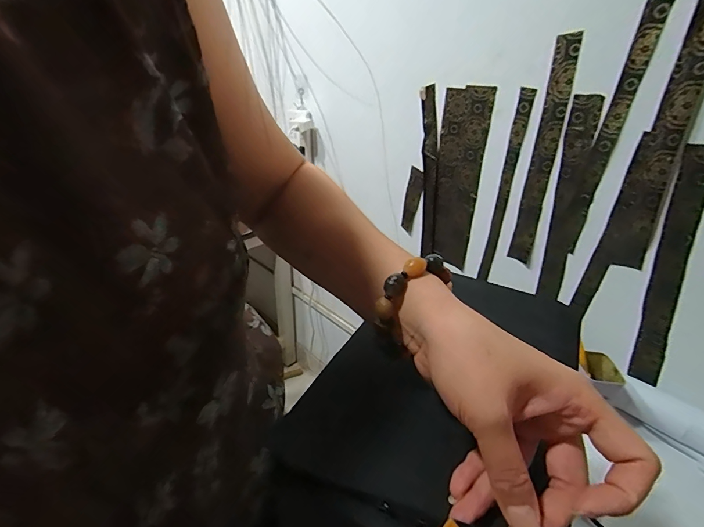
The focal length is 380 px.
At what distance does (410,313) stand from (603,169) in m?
0.593

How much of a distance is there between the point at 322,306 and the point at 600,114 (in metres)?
1.048

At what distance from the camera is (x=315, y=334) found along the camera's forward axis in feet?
4.940

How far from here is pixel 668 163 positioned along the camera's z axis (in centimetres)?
57.4

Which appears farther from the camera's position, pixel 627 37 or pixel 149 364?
pixel 627 37

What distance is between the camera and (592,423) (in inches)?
7.58

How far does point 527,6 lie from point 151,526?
2.971 ft

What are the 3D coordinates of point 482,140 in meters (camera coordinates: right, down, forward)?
(0.270, -0.255, 0.781)

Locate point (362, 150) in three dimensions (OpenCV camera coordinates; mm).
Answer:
(29, -308, 1032)

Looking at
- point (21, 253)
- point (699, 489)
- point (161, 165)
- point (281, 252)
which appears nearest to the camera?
point (21, 253)

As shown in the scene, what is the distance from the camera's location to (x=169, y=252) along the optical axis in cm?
19.5

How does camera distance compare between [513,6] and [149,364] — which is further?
[513,6]

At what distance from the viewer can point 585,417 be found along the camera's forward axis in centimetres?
19.3

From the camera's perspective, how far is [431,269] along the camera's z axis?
25.8 centimetres

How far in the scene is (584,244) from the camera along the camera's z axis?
70.5 centimetres

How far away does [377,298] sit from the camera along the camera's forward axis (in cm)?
25.5

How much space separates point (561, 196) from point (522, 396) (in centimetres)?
62.3

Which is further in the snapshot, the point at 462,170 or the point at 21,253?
the point at 462,170

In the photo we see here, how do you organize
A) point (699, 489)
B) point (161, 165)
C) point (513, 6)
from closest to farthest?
point (161, 165), point (699, 489), point (513, 6)

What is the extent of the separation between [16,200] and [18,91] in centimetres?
3.9

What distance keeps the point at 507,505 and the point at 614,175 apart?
0.633 metres

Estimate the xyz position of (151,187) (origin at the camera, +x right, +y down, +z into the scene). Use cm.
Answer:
(-9.8, -3.7, 18.5)

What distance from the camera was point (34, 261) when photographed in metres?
0.152
